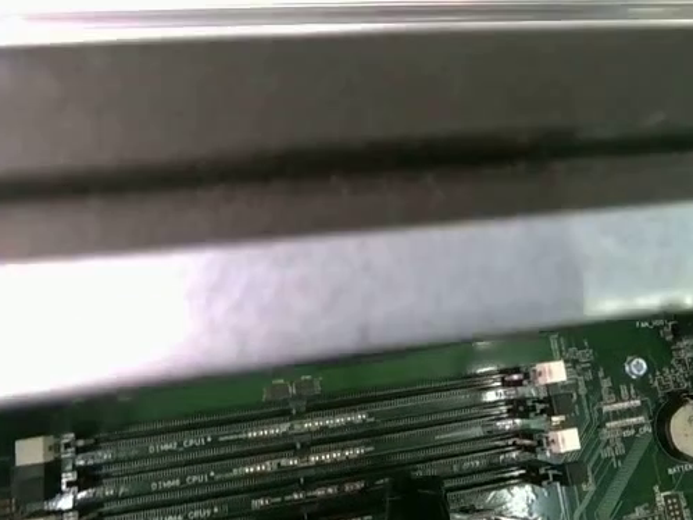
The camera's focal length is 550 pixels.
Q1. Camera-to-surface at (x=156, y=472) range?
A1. 16.3 centimetres

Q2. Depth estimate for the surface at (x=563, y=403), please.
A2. 16.4 centimetres

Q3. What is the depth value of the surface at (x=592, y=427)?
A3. 18.0 centimetres

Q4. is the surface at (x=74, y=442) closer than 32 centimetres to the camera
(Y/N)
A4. Y

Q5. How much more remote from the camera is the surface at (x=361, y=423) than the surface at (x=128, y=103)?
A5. 14.3 centimetres

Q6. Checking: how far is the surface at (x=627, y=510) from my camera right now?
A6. 17.4 centimetres

